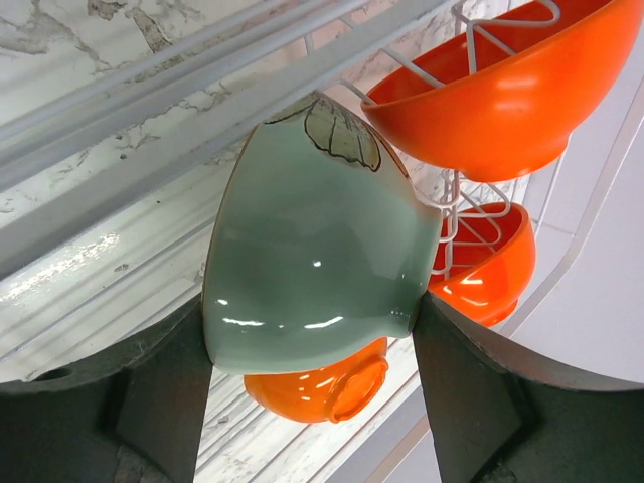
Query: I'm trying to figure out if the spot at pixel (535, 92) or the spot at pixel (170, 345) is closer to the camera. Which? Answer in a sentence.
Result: In the depth comparison of the spot at pixel (535, 92) and the spot at pixel (170, 345), the closer one is the spot at pixel (170, 345).
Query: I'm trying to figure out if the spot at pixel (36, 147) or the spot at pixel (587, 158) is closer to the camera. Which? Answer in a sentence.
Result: In the depth comparison of the spot at pixel (36, 147) and the spot at pixel (587, 158), the closer one is the spot at pixel (36, 147).
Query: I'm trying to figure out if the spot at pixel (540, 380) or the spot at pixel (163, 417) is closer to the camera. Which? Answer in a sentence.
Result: In the depth comparison of the spot at pixel (540, 380) and the spot at pixel (163, 417), the closer one is the spot at pixel (540, 380).
